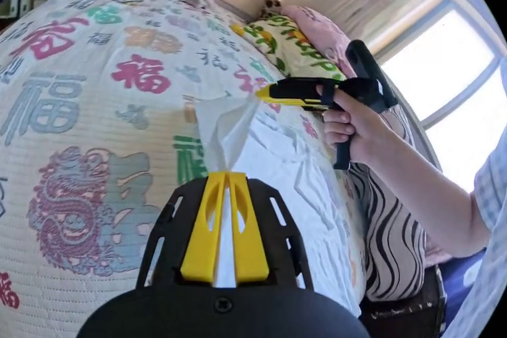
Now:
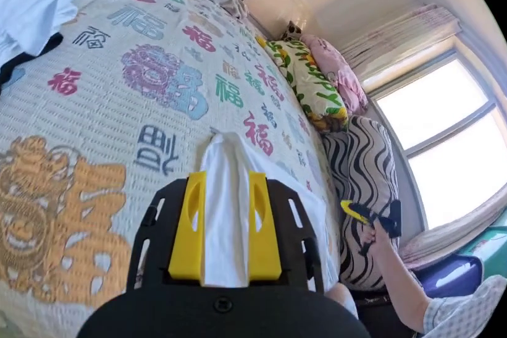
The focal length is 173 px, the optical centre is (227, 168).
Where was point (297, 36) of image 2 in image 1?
[278, 10]
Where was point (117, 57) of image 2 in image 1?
[26, 219]
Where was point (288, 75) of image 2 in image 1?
[278, 62]
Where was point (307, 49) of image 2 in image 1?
[293, 24]
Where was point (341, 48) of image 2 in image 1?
[330, 12]
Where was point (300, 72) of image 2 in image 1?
[291, 55]
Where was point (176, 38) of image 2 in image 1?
[102, 102]
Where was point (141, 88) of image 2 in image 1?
[72, 258]
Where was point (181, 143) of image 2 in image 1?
hidden
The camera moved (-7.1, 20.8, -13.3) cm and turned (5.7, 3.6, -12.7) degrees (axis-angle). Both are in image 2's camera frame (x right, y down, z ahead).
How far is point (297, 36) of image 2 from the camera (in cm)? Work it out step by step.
In image 1: (278, 10)
Lens distortion: too large to triangulate
Estimated depth ≈ 141.5 cm
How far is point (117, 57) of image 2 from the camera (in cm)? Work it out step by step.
In image 1: (26, 219)
Lens distortion: too large to triangulate
Estimated depth ≈ 22.8 cm
